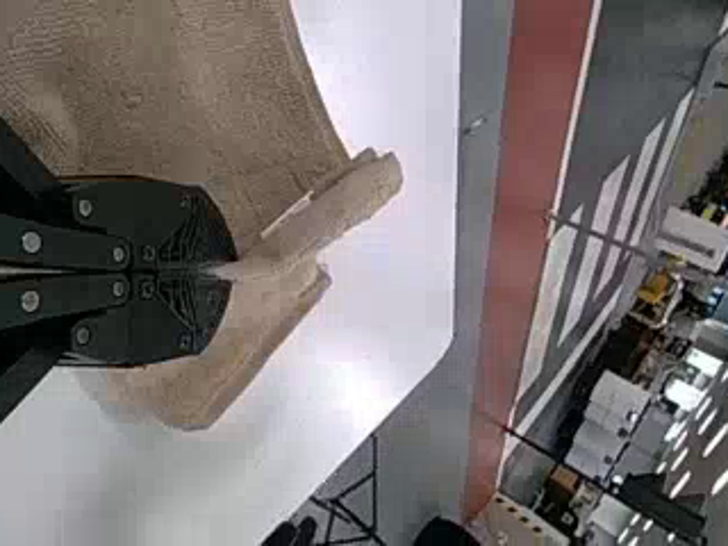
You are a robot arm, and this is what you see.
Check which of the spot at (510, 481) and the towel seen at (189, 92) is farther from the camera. The spot at (510, 481) is the farther one.
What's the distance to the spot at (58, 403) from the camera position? Around 30.8 centimeters.
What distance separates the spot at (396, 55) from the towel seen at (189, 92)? Just about 17.7 centimeters.
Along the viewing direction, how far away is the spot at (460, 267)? Its depth is about 262.8 centimeters.
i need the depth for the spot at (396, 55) Somewhere near 38.8 centimeters.
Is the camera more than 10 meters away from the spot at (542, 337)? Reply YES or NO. NO
